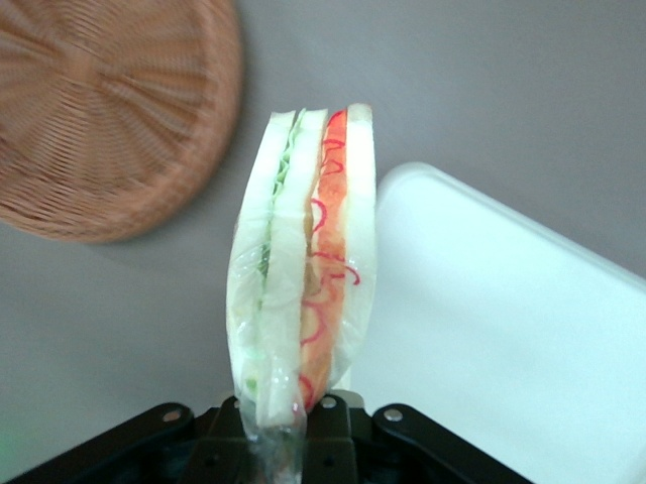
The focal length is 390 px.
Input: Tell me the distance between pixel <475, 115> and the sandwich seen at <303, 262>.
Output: 28.1 cm
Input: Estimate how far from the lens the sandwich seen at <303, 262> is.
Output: 12.1 cm
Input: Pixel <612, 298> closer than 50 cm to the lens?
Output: yes
